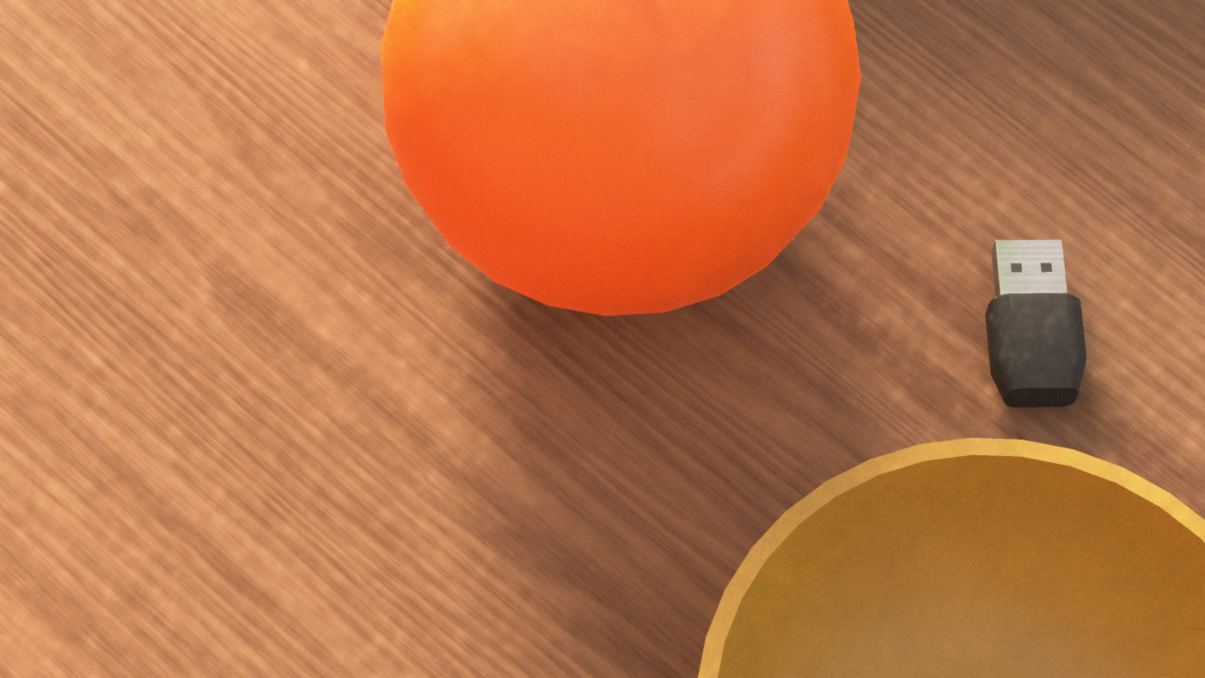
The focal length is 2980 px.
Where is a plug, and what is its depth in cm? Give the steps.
Location: (1034, 326)
Opposite edges: (1027, 239), (1042, 406)
Span in the image = sqrt((1042 - 1027)^2 + (406 - 239)^2) = 168 px
Real span: about 3.1 cm
Distance from the camera = focal length * real span / span in the image = 2980 * 3.1 / 168 = 55.0 cm
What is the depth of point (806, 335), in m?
0.52
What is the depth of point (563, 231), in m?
0.47
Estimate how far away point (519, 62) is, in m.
0.47
